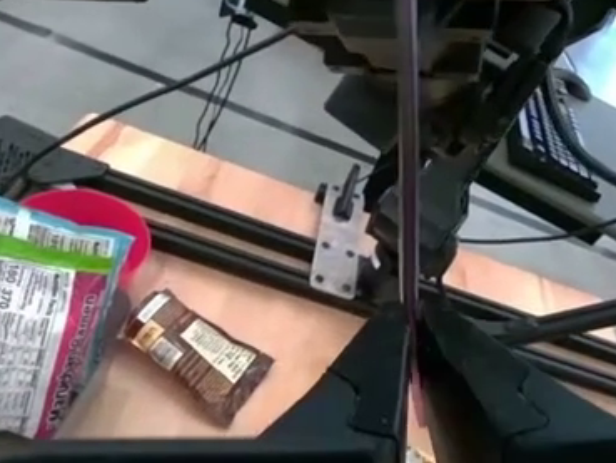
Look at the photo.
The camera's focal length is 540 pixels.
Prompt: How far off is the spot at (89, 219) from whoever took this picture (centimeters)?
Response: 51.7

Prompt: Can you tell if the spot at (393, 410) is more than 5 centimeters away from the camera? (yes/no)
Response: yes

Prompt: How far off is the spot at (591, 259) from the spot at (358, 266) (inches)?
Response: 85.0

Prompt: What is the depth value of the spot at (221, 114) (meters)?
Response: 2.311

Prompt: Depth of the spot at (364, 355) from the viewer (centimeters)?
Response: 7.9

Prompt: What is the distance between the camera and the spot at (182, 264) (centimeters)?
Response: 55.7

